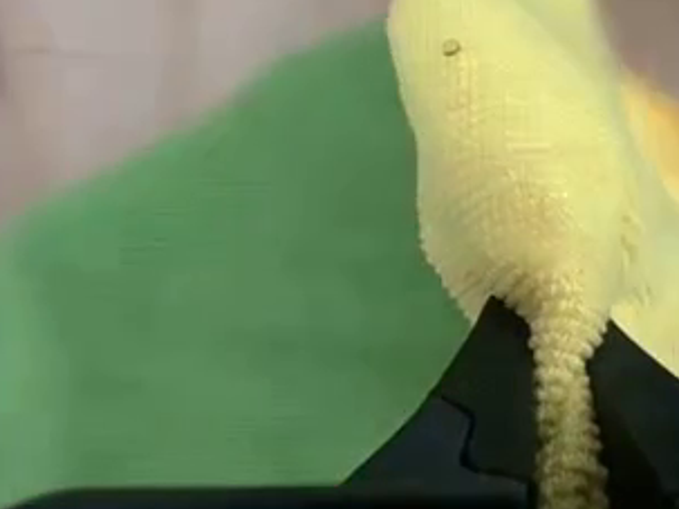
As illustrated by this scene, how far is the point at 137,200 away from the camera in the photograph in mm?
236

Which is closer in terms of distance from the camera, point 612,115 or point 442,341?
point 612,115

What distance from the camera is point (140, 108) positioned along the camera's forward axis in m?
0.237

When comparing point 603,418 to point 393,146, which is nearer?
point 603,418

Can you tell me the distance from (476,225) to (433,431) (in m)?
0.045

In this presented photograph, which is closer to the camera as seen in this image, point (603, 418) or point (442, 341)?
point (603, 418)

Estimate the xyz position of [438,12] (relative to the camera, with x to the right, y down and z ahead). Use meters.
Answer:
(0.016, -0.039, 0.114)

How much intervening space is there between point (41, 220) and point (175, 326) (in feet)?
0.161

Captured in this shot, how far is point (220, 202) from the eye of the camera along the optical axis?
9.45 inches

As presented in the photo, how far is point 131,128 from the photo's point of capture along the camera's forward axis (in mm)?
236

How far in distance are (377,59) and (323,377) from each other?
108 mm

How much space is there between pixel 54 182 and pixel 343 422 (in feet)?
0.374

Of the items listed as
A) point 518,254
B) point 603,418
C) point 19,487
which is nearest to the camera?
point 603,418

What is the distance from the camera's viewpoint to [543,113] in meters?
0.105

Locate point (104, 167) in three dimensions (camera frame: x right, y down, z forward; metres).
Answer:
(-0.069, -0.027, 0.235)

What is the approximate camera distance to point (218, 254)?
24.0cm

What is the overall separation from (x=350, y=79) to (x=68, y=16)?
86mm

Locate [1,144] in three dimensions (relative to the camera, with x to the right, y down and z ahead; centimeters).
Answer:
(-9.6, -3.3, 23.1)

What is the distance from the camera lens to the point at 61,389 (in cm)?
23.2

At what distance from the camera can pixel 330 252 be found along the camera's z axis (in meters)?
0.244

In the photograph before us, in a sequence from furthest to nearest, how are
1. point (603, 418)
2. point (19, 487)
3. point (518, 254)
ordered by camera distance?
point (19, 487)
point (518, 254)
point (603, 418)

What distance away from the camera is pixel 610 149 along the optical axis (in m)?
0.107
